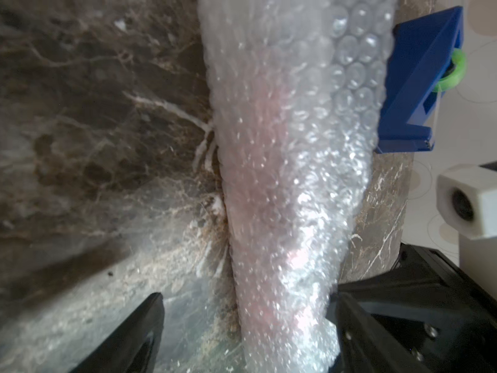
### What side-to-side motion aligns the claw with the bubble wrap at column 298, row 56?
Right 2.0 centimeters

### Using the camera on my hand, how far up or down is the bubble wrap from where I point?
Up 9.4 centimeters

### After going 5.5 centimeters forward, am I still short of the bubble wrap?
No

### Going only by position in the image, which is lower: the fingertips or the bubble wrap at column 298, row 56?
The fingertips

